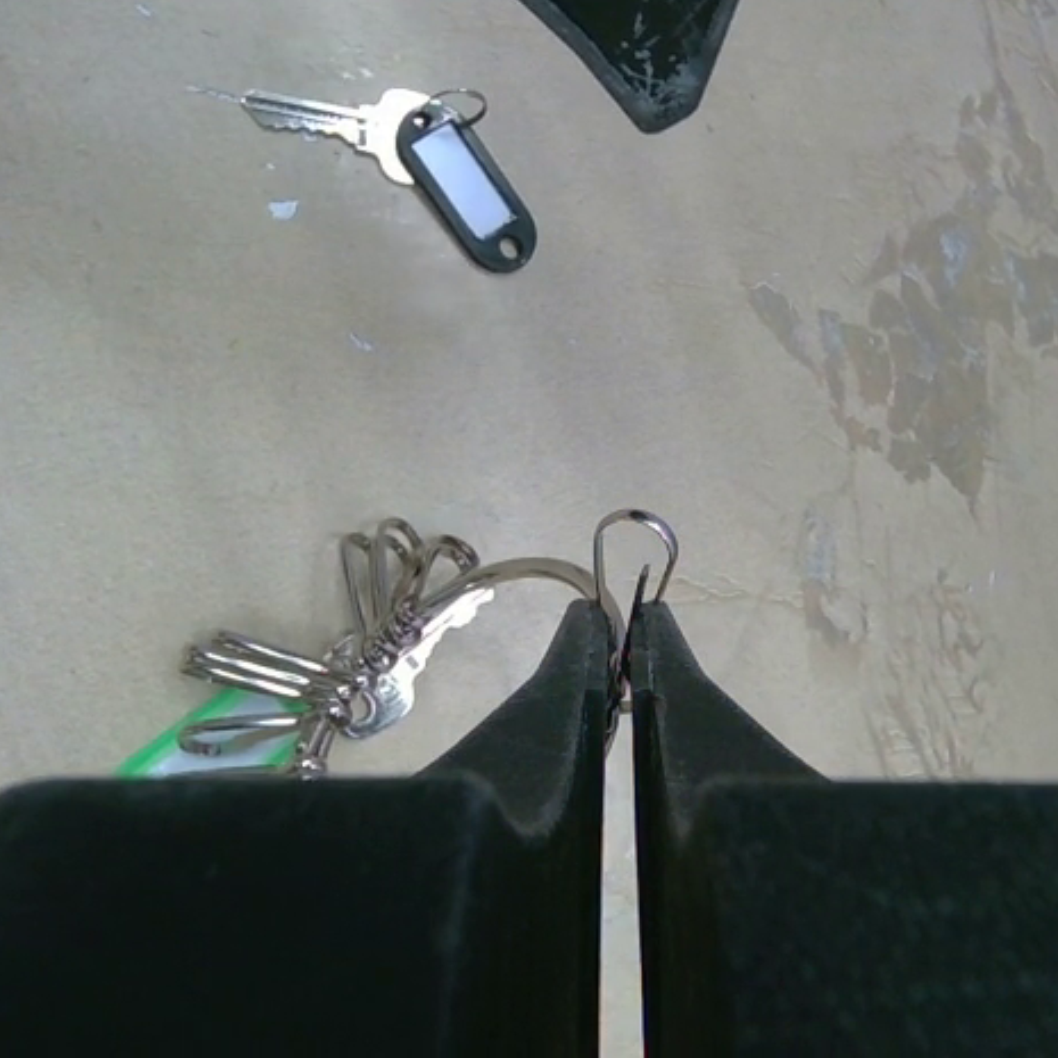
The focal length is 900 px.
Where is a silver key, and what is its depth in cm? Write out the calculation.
Position in the image: (367, 126)
Edge pixels: (244, 107), (394, 135)
Size in the image = sqrt((394 - 244)^2 + (135 - 107)^2) = 153 px
Actual size ≈ 3.7 cm
Distance from the camera = focal length * actual size / size in the image = 900 * 3.7 / 153 = 21.8 cm
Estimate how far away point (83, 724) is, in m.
0.192
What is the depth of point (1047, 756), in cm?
33.3
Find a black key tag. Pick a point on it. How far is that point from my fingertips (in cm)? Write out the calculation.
Where the fingertips would meet: pixel (620, 618), depth ≈ 15.0 cm
Black key tag: pixel (447, 160), depth ≈ 24.0 cm
Forward = object depth - fingertip depth = 24.0 - 15.0 = 9.0 cm
Right of the fingertips ≈ -4.8 cm
Down from the fingertips ≈ -11.4 cm
Distance = sqrt(forward^2 + right^2 + down^2) = sqrt(9.0^2 + (-4.8)^2 + (-11.4)^2) = 15.3 cm
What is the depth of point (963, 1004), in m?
0.029
